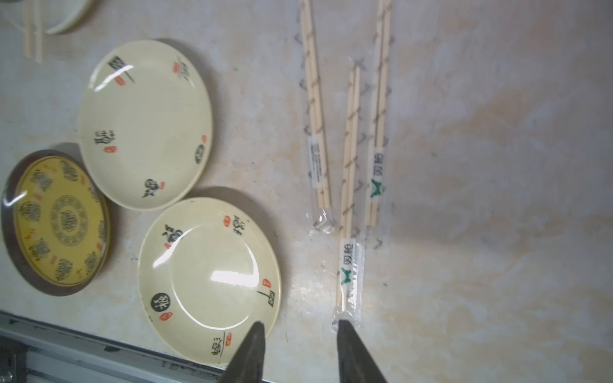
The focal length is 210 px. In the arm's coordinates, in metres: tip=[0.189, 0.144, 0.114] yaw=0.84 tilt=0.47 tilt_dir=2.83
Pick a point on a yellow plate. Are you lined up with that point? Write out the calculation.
Yellow plate: pixel (56, 229)
Where the gripper would land: (327, 259)
Error right in the image ≈ -0.314 m
Error up in the image ≈ 0.016 m
Image right, in the arm's axes = (cos(yaw), sin(yaw)) = (cos(0.84), sin(0.84)) = (0.667, 0.745)
Image up, in the arm's axes = (-sin(yaw), cos(yaw)) = (-0.745, 0.667)
Move = error right × image right + error up × image up = -0.314 × (0.667, 0.745) + 0.016 × (-0.745, 0.667) = (-0.221, -0.223) m
Target = tip + move = (0.189, 0.144) + (-0.221, -0.223) = (-0.032, -0.079) m
Distance to move = √((-0.221)² + (-0.223)²) = 0.314 m
Lined up (within 0.02 m)? 0.314 ≥ 0.02, so no
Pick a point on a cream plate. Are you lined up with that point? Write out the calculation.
Cream plate: pixel (209, 278)
Where the gripper would land: (327, 259)
Error right in the image ≈ -0.115 m
Error up in the image ≈ -0.024 m
Image right, in the arm's axes = (cos(yaw), sin(yaw)) = (cos(0.84), sin(0.84)) = (0.667, 0.745)
Image up, in the arm's axes = (-sin(yaw), cos(yaw)) = (-0.745, 0.667)
Move = error right × image right + error up × image up = -0.115 × (0.667, 0.745) + (-0.024) × (-0.745, 0.667) = (-0.059, -0.102) m
Target = tip + move = (0.189, 0.144) + (-0.059, -0.102) = (0.130, 0.042) m
Distance to move = √((-0.059)² + (-0.102)²) = 0.118 m
Lined up (within 0.02 m)? 0.118 ≥ 0.02, so no
